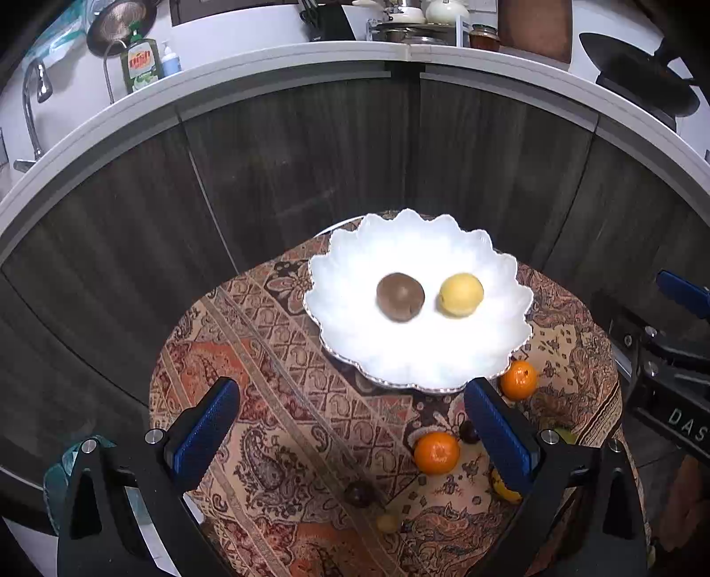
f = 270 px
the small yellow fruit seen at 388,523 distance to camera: 19.2 cm
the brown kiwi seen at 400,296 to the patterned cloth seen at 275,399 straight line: 19.2 cm
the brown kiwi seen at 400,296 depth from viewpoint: 32.4 cm
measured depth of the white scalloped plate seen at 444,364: 30.9 cm
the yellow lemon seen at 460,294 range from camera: 31.2 cm
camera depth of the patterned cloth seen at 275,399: 29.8 cm
